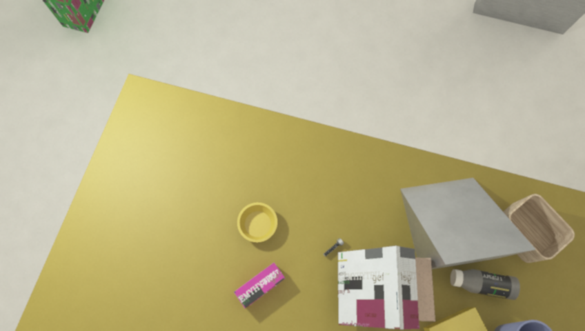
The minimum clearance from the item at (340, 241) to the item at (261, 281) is 9cm.
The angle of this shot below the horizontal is 72 deg.
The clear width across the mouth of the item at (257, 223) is 7cm.
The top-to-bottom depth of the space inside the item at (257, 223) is 2cm.
